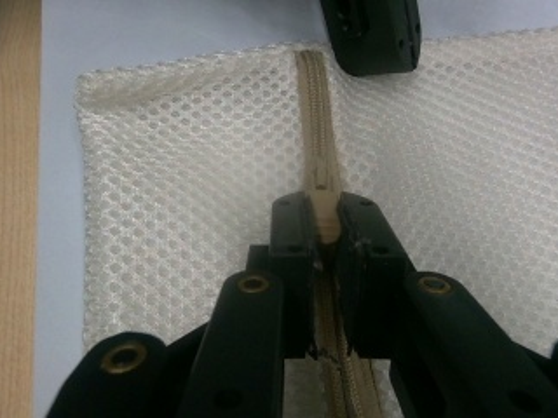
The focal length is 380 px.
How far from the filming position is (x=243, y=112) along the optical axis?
0.416ft

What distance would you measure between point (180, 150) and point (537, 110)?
12.7 cm

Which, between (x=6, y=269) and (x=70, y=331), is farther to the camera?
(x=6, y=269)

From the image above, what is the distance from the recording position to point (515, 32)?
0.478 ft

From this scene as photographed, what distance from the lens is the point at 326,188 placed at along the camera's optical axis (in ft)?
0.330

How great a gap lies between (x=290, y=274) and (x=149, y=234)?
0.188ft

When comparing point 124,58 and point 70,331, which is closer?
point 70,331

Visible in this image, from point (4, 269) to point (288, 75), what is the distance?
119 millimetres

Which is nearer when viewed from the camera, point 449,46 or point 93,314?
point 93,314

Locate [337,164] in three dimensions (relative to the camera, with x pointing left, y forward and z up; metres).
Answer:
(-0.017, 0.108, 0.013)

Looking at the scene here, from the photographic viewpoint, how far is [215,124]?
0.126 meters

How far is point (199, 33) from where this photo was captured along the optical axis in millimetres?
142

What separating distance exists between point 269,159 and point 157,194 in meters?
0.037

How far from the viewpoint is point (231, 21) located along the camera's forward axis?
0.472 ft

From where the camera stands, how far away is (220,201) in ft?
0.392

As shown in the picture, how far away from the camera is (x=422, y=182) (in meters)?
0.126

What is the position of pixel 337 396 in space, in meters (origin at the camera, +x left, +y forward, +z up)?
(-0.013, 0.083, -0.041)

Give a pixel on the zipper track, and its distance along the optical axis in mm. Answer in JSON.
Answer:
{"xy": [316, 112], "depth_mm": 123}
